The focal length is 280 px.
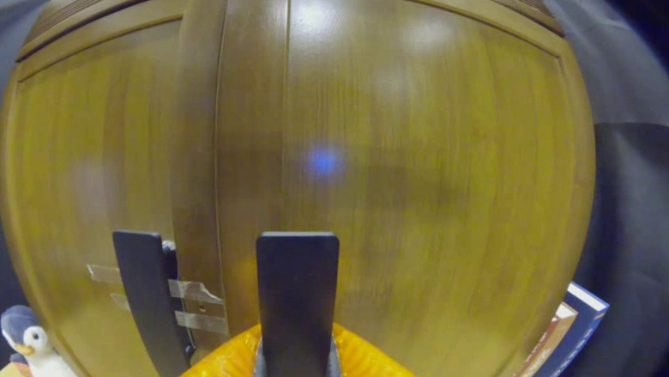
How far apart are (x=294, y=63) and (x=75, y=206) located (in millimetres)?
169

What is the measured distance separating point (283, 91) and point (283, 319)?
0.373 feet

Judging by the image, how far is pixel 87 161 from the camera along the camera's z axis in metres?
0.118

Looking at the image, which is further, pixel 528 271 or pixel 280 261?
pixel 528 271

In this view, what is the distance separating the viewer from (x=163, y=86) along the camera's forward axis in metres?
0.117

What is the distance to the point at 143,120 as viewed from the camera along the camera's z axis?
11.9 cm

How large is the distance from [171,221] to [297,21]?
5.42 inches

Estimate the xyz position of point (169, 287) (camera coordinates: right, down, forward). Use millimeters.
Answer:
(-78, 52, 106)

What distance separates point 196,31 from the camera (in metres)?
0.112

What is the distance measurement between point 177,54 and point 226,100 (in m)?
0.048

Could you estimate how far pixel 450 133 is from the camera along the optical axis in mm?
132

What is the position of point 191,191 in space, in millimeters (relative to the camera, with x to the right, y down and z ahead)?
(-67, 0, 118)

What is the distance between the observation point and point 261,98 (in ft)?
0.393

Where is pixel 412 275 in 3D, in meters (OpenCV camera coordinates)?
(0.044, 0.052, 0.140)

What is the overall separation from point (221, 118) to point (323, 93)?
1.95 inches

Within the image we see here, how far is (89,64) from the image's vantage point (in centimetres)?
10.8

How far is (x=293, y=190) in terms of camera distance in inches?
5.00

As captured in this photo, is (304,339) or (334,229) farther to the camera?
(334,229)

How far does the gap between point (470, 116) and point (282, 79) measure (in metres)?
0.098

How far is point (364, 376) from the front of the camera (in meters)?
0.078
